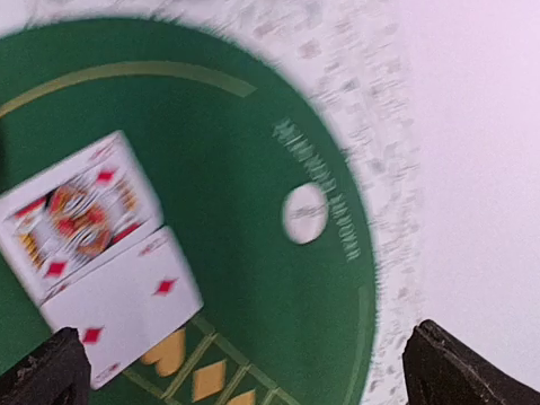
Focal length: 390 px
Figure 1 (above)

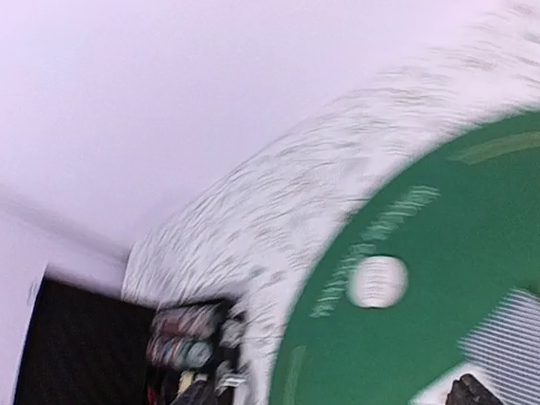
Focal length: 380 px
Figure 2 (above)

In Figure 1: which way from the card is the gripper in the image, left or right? Right
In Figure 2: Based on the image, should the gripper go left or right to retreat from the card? Left
